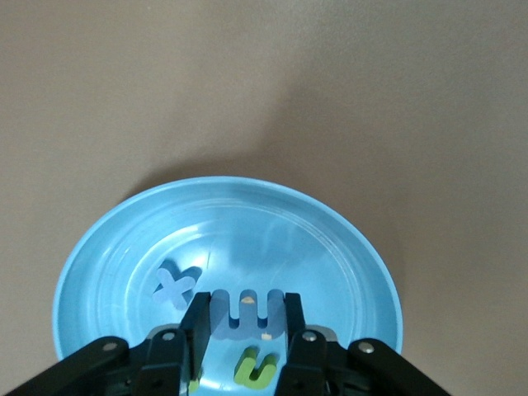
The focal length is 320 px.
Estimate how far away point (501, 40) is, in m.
0.167
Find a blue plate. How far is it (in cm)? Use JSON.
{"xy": [235, 235], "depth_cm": 18.8}
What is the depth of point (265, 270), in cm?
19.4
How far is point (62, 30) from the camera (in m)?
0.166
